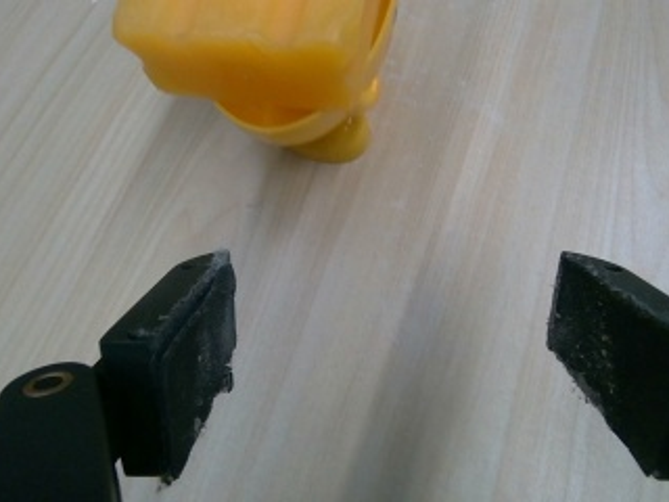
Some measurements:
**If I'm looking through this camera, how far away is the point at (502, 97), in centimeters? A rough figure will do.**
20cm

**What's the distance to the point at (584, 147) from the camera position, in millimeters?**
188mm

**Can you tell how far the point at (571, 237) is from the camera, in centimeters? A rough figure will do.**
18cm

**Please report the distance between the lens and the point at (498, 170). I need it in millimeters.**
190mm

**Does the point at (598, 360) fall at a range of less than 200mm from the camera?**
Yes

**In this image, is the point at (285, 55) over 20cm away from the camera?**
No

